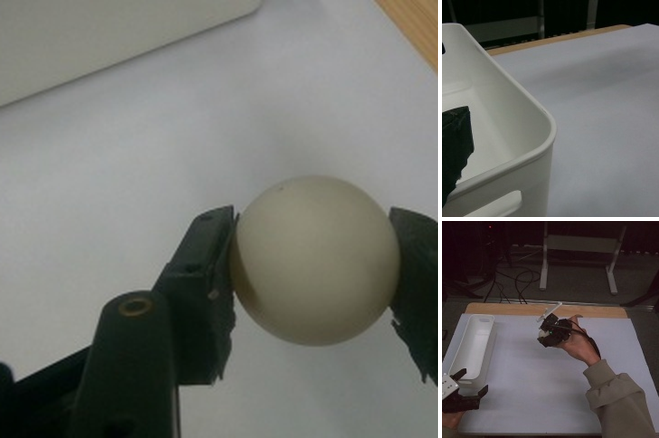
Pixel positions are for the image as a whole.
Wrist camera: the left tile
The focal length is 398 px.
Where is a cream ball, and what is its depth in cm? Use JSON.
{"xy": [314, 261], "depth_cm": 8.4}
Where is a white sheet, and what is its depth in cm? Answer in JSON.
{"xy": [70, 209], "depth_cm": 25.8}
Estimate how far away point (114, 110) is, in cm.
28.4
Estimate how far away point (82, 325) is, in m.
0.237
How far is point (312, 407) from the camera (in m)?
0.241
